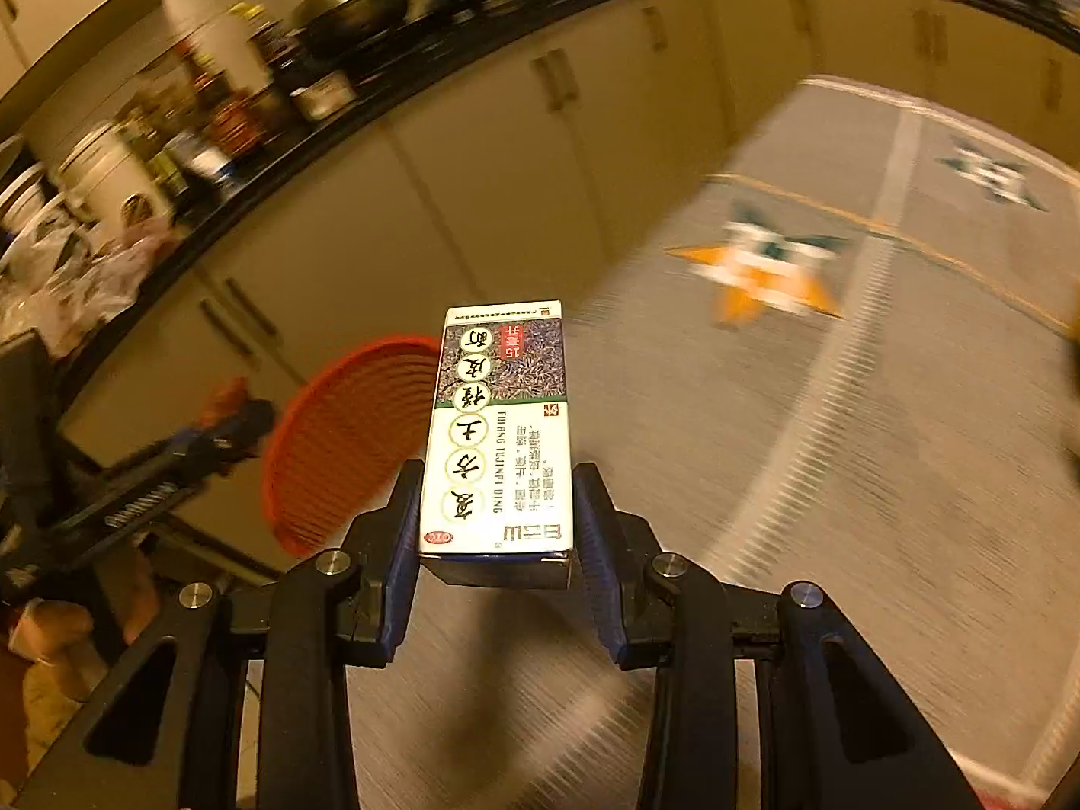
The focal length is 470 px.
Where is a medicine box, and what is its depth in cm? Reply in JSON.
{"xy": [501, 429], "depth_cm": 11.1}
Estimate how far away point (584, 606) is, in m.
0.15
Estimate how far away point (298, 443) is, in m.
0.40
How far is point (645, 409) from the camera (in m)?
0.20
